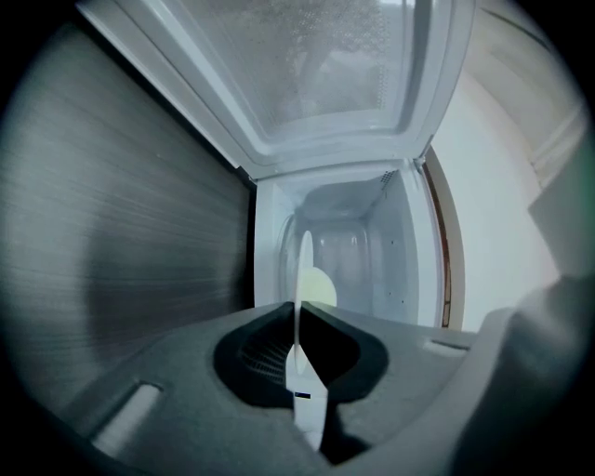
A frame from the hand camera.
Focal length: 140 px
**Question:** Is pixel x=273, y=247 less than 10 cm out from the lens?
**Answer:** No

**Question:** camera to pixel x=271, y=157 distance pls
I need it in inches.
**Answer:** 6 in

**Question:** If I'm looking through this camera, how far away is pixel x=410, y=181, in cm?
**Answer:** 15 cm

